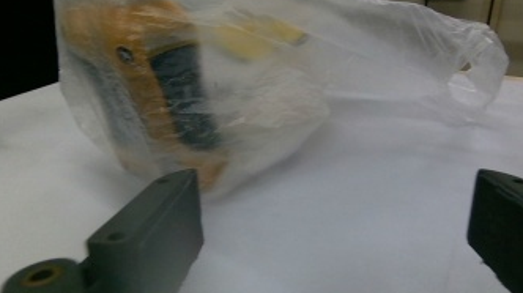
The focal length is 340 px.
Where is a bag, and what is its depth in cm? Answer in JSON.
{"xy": [230, 77], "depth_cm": 25.2}
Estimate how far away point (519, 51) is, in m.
1.340
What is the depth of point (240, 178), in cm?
27.8
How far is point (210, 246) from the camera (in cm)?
22.6
